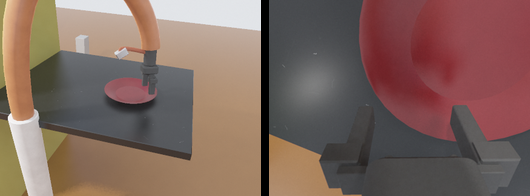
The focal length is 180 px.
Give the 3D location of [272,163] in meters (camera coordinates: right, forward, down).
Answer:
(-0.976, 1.389, 0.503)

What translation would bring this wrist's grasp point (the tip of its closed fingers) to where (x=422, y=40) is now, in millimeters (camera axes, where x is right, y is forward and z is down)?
(11, 7, -70)

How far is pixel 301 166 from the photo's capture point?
1.364 m

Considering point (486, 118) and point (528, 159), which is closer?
point (486, 118)

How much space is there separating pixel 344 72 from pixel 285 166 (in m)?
1.543

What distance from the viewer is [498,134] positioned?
0.201 m

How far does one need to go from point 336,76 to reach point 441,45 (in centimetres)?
12.1

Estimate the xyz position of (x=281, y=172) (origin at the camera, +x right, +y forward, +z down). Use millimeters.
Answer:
(-936, 1439, 592)

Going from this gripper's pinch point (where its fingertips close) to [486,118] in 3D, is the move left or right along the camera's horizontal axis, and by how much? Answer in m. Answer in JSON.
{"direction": "right", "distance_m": 0.085}

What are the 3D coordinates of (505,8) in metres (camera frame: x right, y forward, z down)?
(0.089, 0.152, -0.075)

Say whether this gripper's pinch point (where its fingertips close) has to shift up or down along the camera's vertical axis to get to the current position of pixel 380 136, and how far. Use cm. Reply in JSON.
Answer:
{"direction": "down", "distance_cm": 3.7}

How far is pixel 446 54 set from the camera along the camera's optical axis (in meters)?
0.177

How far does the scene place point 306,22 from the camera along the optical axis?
18.0 centimetres

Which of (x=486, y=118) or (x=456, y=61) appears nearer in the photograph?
(x=456, y=61)

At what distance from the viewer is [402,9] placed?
156 millimetres

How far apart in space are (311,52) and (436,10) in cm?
13.6

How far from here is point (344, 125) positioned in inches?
9.73

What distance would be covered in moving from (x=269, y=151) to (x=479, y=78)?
1584 mm

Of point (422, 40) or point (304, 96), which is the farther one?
point (304, 96)

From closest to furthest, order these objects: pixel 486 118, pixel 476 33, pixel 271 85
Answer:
pixel 476 33 < pixel 486 118 < pixel 271 85

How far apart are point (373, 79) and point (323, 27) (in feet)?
0.237

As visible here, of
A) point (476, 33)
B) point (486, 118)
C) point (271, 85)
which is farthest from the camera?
point (271, 85)

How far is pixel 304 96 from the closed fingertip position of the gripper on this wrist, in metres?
0.147

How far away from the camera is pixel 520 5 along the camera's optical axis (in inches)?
5.89

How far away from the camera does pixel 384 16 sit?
155 millimetres

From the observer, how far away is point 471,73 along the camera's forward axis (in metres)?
0.185
